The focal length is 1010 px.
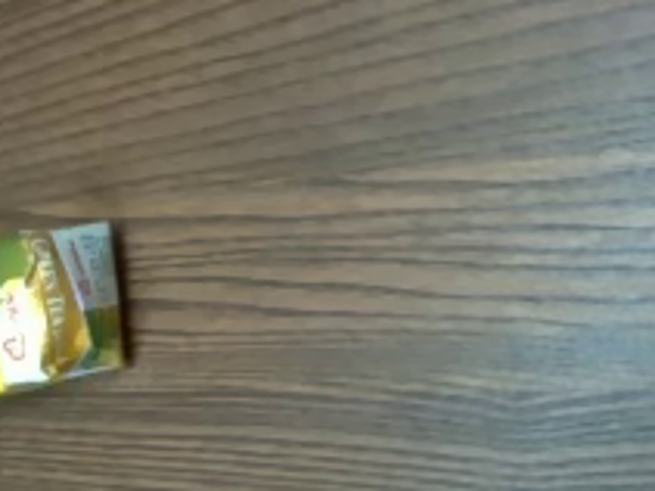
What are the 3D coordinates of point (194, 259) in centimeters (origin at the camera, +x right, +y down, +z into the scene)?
(-4.9, 0.5, 36.7)

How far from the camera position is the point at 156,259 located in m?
0.373

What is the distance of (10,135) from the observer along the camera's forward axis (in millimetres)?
404

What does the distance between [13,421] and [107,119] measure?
0.125m

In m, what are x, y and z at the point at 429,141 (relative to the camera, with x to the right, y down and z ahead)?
(0.033, -0.033, 0.336)

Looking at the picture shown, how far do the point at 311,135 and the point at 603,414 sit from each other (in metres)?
0.135

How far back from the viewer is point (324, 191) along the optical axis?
34.9cm

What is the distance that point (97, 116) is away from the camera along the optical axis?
0.388 m

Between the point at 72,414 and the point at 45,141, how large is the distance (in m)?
0.107

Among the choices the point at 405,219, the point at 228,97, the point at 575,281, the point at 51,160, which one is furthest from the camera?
the point at 51,160

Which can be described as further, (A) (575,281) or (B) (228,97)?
(B) (228,97)

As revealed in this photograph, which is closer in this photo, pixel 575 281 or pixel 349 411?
pixel 575 281

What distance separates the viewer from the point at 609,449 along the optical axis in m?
0.306

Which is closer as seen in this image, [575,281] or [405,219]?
[575,281]

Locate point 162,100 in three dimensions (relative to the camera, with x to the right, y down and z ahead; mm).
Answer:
(-61, -52, 377)

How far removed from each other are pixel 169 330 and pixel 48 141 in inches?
3.63

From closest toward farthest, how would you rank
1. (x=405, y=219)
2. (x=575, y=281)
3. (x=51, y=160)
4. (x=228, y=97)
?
(x=575, y=281) < (x=405, y=219) < (x=228, y=97) < (x=51, y=160)

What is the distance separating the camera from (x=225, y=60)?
368 millimetres

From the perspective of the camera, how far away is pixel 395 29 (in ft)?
1.129

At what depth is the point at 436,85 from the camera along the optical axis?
13.25 inches

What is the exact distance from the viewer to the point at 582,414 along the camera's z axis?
0.310 metres

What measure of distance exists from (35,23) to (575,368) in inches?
9.68

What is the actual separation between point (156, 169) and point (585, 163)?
6.07 inches
